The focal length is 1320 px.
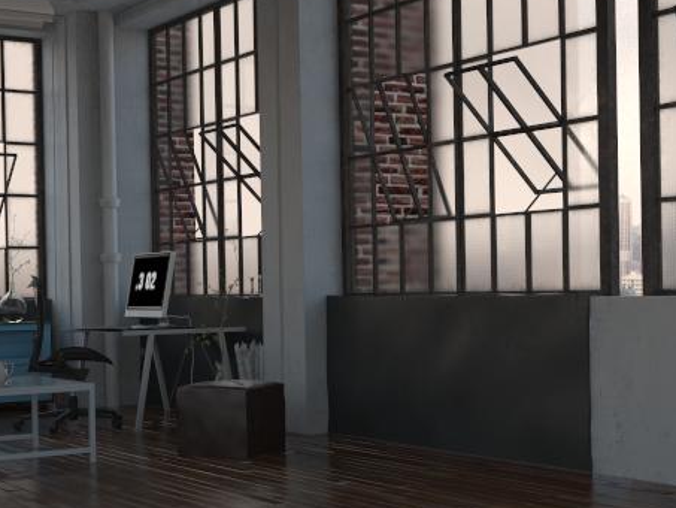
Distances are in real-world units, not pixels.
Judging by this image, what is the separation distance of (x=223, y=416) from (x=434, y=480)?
1601mm

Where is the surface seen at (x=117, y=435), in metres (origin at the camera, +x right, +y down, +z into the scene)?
(-1.46, 1.21, 8.87)

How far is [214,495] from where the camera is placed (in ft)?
20.2

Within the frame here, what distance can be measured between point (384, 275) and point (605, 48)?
7.77 ft

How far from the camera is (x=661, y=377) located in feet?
20.2

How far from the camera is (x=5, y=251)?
11.6 meters

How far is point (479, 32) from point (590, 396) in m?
2.27

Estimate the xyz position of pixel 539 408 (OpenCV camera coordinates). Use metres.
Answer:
(1.06, 0.81, 6.87)

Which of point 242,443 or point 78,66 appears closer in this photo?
point 242,443

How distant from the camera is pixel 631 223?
3963 centimetres

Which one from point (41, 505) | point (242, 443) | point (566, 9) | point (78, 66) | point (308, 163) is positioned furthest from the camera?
point (78, 66)

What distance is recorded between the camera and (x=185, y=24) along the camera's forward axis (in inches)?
428

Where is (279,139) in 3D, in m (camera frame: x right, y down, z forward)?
(-0.38, -0.76, 8.90)

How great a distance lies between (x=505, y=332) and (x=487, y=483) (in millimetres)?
1086

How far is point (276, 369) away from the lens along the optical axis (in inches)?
352

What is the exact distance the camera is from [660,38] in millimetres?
6361

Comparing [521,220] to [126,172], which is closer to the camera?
[521,220]

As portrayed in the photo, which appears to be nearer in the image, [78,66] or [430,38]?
[430,38]

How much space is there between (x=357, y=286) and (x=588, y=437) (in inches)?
99.3

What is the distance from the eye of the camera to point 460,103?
25.4ft

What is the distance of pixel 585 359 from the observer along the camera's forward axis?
6.57m

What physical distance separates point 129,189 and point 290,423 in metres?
3.33

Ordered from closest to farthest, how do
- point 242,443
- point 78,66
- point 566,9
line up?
1. point 566,9
2. point 242,443
3. point 78,66
